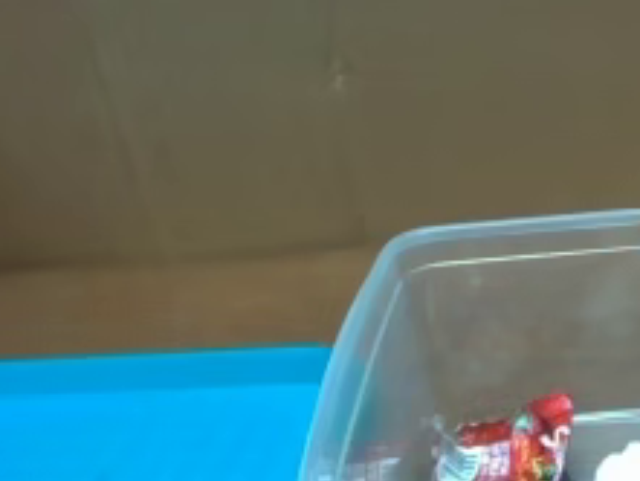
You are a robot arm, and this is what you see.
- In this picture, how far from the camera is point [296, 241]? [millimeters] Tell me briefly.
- The camera sees point [296, 241] at a depth of 675 mm.
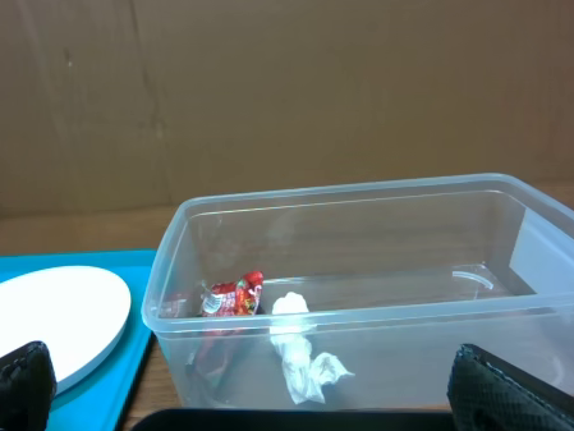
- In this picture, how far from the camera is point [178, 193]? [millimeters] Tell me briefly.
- The camera sees point [178, 193] at a depth of 631 mm.
